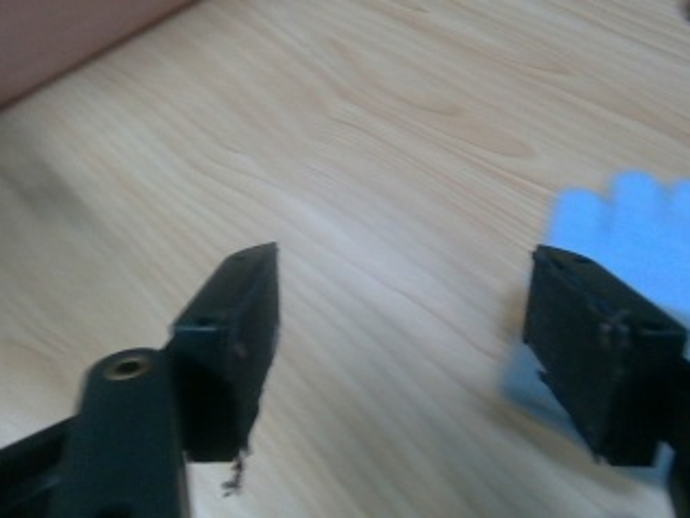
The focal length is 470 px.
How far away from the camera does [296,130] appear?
0.24 m

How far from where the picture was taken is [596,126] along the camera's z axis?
22.7 cm

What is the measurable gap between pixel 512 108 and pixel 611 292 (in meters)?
0.19

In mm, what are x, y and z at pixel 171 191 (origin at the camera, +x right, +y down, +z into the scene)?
(-84, -33, 229)

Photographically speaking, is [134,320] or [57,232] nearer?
[134,320]

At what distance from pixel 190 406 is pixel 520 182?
0.604ft

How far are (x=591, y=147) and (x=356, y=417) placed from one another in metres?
0.17

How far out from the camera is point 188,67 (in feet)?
0.92

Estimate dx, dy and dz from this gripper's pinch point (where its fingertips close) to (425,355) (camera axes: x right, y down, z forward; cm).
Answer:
(1.8, 2.9, 6.2)

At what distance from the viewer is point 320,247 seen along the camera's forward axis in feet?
0.67

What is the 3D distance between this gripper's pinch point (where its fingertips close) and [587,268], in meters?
0.04

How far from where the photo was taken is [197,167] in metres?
0.24

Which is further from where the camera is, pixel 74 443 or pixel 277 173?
pixel 277 173

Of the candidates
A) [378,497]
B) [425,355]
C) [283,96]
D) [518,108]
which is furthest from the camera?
[283,96]

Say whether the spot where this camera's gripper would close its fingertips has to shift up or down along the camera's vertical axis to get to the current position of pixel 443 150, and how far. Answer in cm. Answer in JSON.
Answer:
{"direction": "up", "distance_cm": 6.0}

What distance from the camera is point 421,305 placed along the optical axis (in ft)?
0.61

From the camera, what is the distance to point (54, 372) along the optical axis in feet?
0.61

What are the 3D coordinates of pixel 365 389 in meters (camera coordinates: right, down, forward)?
(0.008, 0.047, 0.170)

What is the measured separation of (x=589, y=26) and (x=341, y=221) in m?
0.20

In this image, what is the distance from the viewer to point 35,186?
9.41 inches

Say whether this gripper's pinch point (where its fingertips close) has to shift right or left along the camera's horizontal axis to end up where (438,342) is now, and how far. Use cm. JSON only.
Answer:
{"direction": "right", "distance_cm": 2.4}

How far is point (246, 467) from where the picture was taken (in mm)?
160

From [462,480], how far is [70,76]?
304 mm

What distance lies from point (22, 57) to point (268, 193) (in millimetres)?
169

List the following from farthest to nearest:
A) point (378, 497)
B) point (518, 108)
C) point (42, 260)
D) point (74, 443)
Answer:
point (518, 108) → point (42, 260) → point (378, 497) → point (74, 443)

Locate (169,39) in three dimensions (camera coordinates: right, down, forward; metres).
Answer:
(-0.110, -0.138, 0.296)

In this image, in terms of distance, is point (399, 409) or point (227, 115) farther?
point (227, 115)
